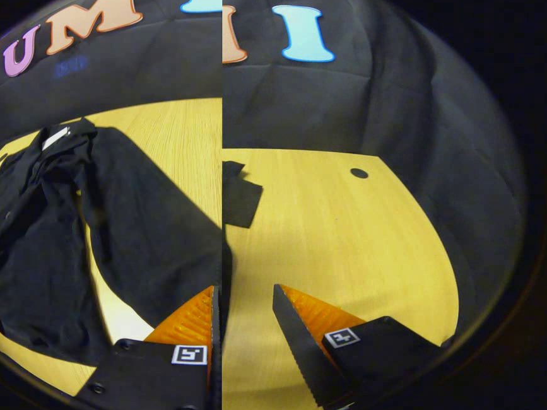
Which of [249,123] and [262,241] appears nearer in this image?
[262,241]

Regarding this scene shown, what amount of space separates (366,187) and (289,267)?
334 mm

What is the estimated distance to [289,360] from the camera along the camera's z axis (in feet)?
0.59

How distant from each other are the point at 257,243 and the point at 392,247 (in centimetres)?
25.7

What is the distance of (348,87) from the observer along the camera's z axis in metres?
0.55

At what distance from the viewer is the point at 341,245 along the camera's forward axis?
0.34 metres

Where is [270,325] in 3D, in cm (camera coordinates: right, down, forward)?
(0.7, 17.1, 22.4)

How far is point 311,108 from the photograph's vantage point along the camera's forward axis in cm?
59.9

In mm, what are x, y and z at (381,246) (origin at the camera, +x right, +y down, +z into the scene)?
(206, 80, 342)

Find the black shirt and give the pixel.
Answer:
(37,236)

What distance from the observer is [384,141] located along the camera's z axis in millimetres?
666

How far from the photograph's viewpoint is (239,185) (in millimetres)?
424

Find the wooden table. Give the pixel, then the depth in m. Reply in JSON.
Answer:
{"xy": [354, 236], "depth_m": 0.359}

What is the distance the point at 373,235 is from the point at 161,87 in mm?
775

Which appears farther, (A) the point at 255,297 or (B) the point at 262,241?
(B) the point at 262,241

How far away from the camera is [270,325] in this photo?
0.22 m

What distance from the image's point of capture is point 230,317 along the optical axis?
0.22m

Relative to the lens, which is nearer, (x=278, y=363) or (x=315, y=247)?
(x=278, y=363)

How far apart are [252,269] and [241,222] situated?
10.3 cm
